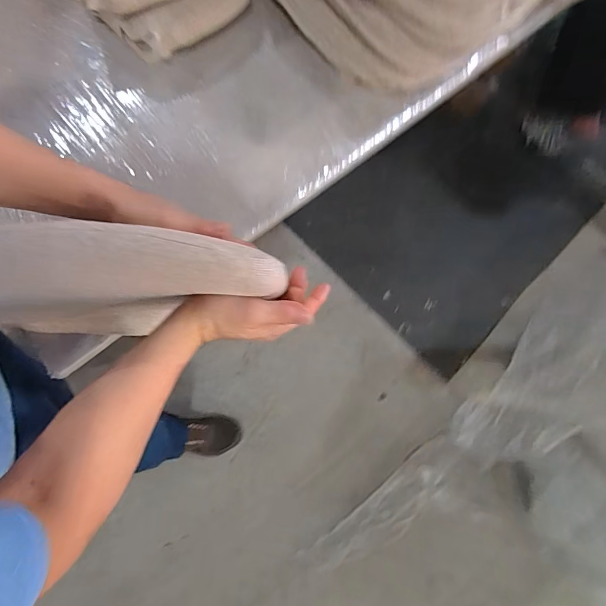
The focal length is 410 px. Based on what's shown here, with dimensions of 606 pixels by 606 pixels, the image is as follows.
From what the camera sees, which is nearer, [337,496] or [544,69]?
[337,496]

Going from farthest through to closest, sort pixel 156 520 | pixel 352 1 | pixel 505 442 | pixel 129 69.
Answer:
pixel 156 520 > pixel 505 442 > pixel 129 69 > pixel 352 1

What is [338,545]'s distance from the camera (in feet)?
3.824

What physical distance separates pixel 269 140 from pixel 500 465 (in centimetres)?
110.9

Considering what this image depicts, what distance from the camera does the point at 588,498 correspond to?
1.151m

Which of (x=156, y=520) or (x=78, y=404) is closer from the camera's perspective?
(x=78, y=404)

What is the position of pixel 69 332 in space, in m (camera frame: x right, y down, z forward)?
(-0.319, 0.040, 0.519)

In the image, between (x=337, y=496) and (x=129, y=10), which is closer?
(x=129, y=10)

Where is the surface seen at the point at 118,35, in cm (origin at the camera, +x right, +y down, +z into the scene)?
(-32.7, -47.3, 65.6)

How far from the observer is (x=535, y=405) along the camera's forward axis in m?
0.901

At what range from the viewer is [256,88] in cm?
65.2

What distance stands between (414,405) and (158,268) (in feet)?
3.568

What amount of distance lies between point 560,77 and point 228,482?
1727mm

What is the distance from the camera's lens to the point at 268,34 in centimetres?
69.5

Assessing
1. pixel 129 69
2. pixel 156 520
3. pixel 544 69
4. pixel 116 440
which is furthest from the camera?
pixel 544 69

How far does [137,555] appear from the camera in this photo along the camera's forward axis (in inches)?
43.16

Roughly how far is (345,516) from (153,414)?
95.2cm

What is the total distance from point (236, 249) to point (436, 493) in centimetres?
110.5

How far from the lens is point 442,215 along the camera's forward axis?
141.2 centimetres

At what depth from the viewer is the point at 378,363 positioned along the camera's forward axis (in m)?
1.328

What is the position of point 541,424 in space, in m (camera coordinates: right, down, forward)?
(0.436, 0.224, 0.867)

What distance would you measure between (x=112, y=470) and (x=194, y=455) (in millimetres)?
957

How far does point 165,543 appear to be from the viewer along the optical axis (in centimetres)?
112.5
